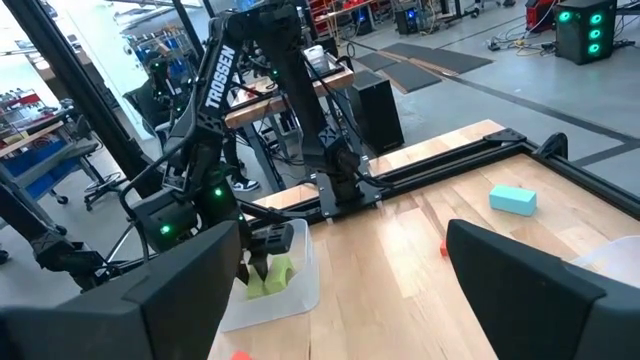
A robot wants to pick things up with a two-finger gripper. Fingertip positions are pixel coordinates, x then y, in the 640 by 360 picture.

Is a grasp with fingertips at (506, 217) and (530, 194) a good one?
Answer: Yes

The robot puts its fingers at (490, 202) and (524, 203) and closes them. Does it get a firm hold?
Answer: No

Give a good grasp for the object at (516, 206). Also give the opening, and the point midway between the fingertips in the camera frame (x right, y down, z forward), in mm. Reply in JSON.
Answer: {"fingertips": [[484, 201], [541, 203]], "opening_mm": 82, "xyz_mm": [320, 44, 525]}

